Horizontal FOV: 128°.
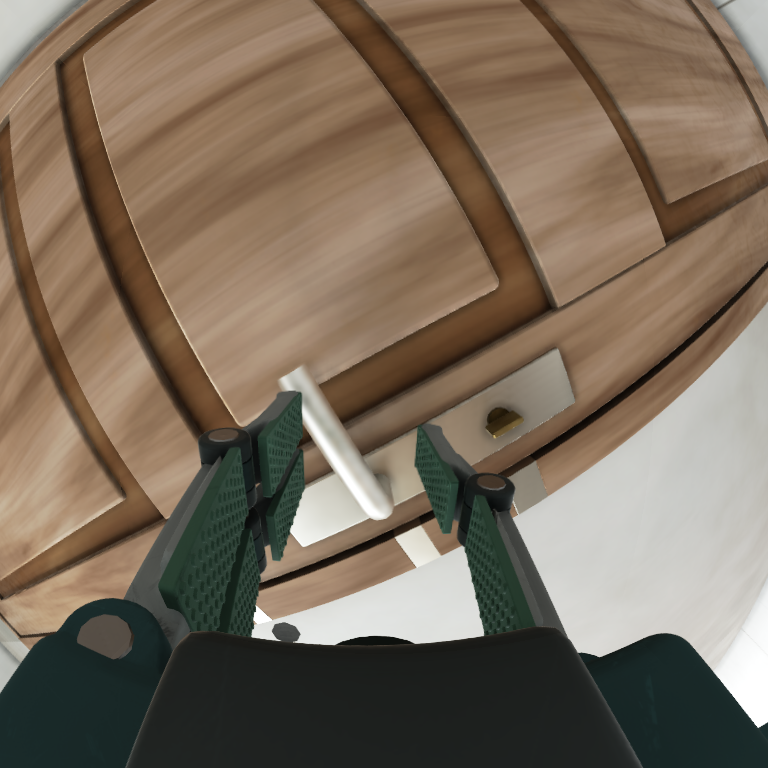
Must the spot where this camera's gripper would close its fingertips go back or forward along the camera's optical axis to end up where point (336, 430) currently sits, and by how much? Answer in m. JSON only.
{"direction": "forward", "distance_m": 0.052}

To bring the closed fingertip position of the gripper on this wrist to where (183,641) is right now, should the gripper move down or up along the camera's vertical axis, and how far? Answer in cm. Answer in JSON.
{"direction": "up", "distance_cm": 2.0}

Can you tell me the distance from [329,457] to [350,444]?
0.017m

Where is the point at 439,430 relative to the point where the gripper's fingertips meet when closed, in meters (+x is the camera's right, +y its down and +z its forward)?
(0.042, -0.014, 0.012)

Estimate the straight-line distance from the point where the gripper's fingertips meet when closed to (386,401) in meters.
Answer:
0.122

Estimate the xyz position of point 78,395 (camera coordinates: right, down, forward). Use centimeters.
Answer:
(-32.7, 1.2, 26.5)

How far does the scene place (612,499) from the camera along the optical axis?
378mm

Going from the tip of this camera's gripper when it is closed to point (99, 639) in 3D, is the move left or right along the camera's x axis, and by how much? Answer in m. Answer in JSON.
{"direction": "left", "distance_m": 0.030}

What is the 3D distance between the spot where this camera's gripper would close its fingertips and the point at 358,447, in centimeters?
11.7

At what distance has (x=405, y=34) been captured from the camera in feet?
0.664

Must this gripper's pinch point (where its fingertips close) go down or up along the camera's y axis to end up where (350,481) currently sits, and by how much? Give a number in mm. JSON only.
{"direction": "down", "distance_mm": 28}

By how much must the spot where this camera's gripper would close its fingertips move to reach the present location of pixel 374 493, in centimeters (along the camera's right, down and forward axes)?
(0.6, 3.8, 6.4)

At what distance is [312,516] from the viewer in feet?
0.968

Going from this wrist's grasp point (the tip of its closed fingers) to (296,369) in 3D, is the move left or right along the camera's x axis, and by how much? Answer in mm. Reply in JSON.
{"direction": "left", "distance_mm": 43}

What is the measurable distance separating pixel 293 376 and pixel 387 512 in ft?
0.396

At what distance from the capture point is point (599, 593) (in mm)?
430

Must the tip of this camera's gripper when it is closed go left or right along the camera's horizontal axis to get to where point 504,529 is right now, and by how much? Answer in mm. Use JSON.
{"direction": "right", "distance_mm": 50}

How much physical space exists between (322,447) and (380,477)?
79 mm

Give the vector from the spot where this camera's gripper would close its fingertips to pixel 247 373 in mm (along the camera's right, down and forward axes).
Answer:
(-101, -48, 99)

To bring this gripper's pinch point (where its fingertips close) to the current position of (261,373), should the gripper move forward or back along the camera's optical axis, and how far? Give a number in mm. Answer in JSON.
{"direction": "forward", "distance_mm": 100}
